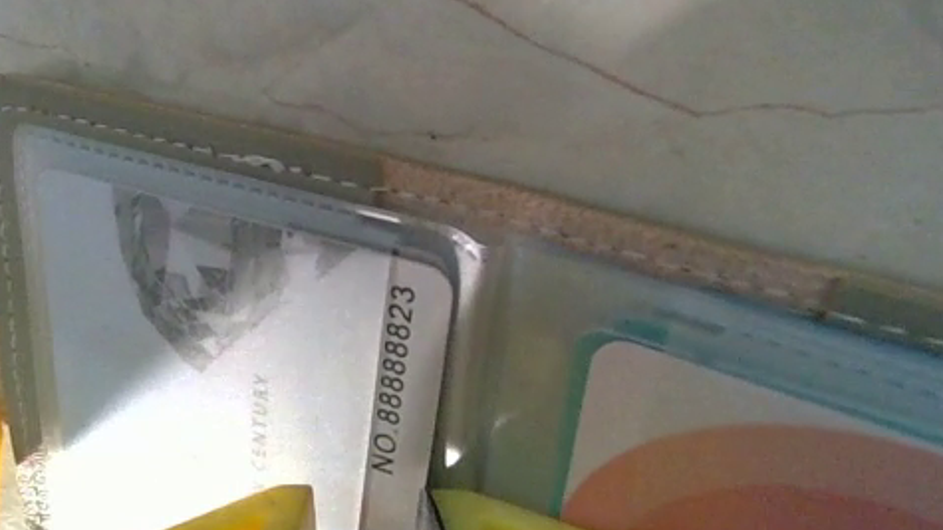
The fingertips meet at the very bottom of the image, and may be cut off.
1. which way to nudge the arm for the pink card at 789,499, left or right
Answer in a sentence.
To grasp the pink card at 789,499, the jaws have to slide right.
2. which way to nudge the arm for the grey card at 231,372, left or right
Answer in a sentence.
To grasp the grey card at 231,372, the jaws have to slide left.
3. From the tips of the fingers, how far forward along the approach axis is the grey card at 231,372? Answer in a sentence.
For the fingertips to be even with the grey card at 231,372, the arm must advance 1.3 centimetres.
